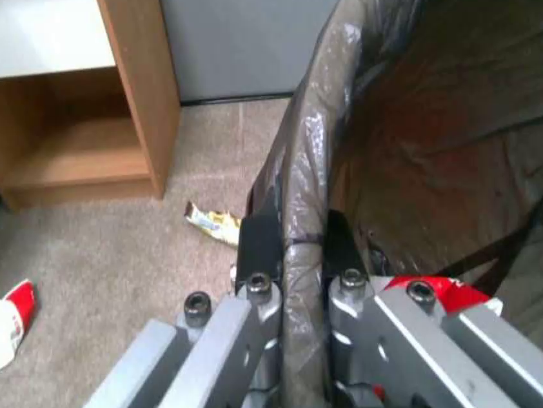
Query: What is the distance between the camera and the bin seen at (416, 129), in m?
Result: 0.208
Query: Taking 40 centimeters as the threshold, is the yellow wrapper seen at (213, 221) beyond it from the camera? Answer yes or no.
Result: yes
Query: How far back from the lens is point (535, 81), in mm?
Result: 183
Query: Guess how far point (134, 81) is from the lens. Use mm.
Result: 678
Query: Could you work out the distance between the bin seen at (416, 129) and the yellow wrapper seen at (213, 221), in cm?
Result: 59.9
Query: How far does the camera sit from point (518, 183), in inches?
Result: 8.7
